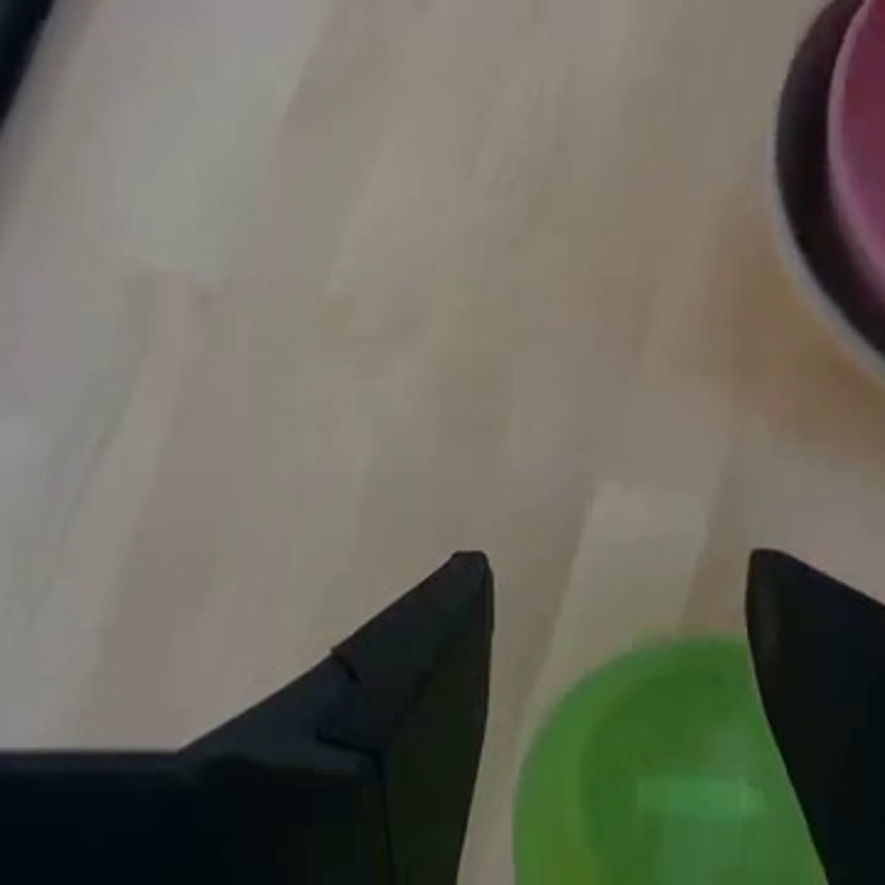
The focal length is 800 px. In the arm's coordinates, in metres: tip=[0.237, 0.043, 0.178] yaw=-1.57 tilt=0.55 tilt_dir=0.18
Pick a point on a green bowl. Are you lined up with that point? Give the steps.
Green bowl: at (662, 775)
Spot straight below the gripper: (643, 602)
Offset right in the image ≈ 0.006 m
Offset up in the image ≈ -0.062 m
Image right, in the arm's axes = (cos(yaw), sin(yaw)) = (cos(-1.57), sin(-1.57)) = (0.001, -1.000)
Image up, in the arm's axes = (-sin(yaw), cos(yaw)) = (1.000, 0.001)
Move = offset right · image right + offset up · image up = 0.006 · (0.001, -1.000) + (-0.062) · (1.000, 0.001) = (-0.062, -0.006) m
Target = tip + move = (0.237, 0.043) + (-0.062, -0.006) = (0.175, 0.037) m
Length of the move = √((-0.062)² + (-0.006)²) = 0.062 m
Lined up (within 0.02 m)? 0.062 ≥ 0.02, so no
